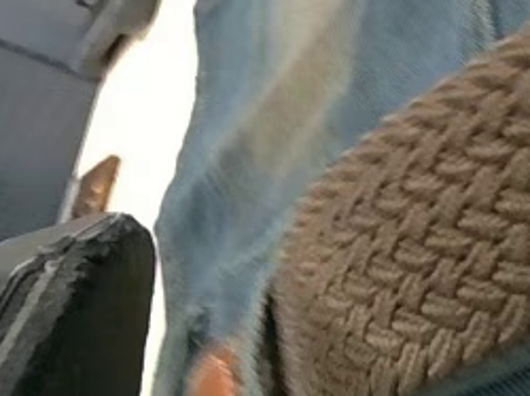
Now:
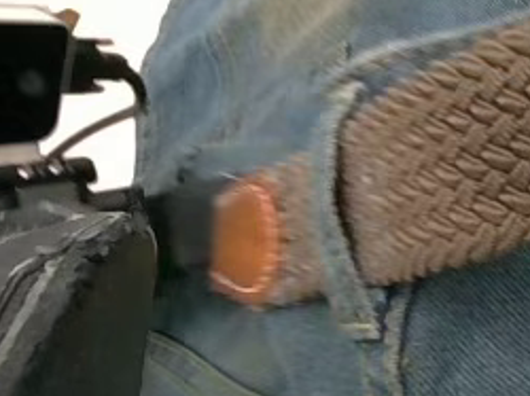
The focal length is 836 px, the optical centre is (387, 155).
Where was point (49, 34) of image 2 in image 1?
moved
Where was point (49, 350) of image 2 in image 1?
on the gripper
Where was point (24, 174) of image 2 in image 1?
out of view
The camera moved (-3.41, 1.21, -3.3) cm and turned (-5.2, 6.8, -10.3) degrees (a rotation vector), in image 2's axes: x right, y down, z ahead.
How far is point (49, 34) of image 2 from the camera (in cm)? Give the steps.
Same point in image 1: it moved, so can't triangulate
Depth ~ 25.0 cm
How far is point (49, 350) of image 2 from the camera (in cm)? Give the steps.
Same point in image 1: it moves with the camera, so can't triangulate
Depth ~ 6.7 cm
